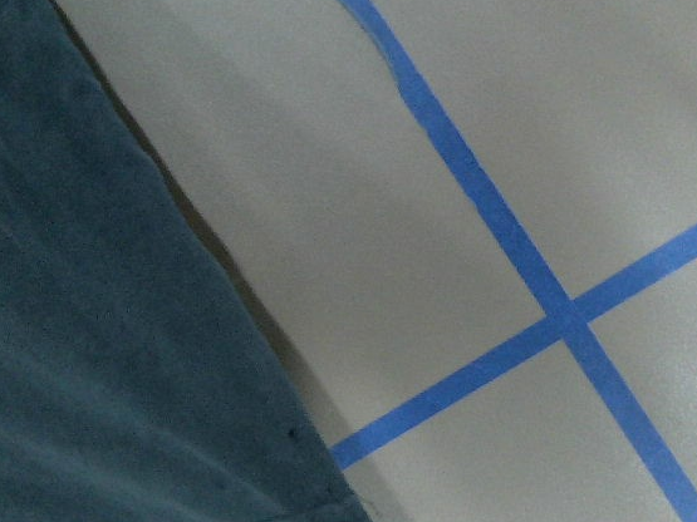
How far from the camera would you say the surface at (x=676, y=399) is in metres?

0.209 m

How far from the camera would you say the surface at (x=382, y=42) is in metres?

0.208 m

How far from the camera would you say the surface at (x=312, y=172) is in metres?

0.215 m

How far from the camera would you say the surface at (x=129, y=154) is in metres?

0.213 m

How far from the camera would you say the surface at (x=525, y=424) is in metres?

0.215 m

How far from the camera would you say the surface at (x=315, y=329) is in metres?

0.221 m

